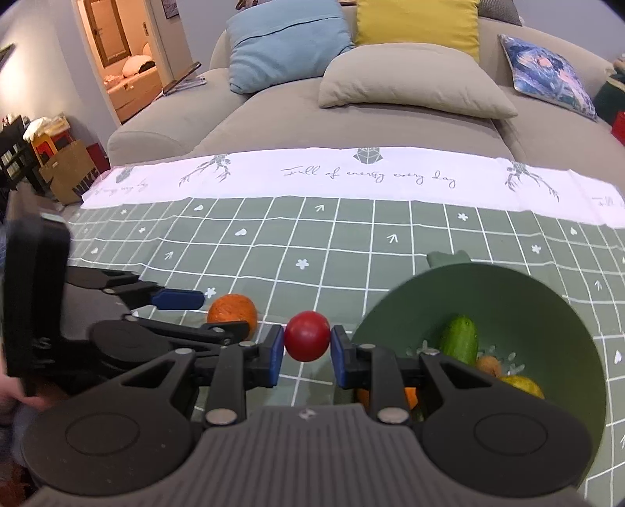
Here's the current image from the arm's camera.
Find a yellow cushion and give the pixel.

[417, 23]

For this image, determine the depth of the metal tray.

No metal tray in view.

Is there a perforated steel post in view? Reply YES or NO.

NO.

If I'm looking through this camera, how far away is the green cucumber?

Roughly 19.1 centimetres.

